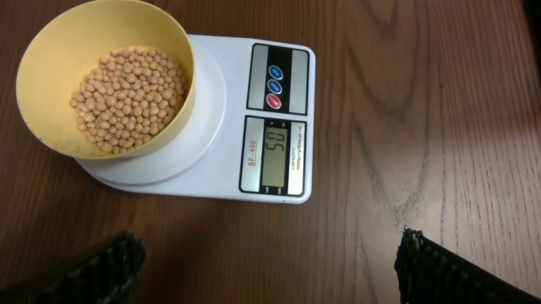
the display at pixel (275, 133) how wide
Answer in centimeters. 1.8 centimeters.
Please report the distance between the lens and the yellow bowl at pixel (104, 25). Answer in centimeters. 21.0 centimeters.
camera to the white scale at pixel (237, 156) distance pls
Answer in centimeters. 23.5 centimeters.
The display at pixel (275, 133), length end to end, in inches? 2.0 inches.
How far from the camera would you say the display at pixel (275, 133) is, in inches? 9.6 inches.
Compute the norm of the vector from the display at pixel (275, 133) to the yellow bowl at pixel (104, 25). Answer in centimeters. 15.9 centimeters.
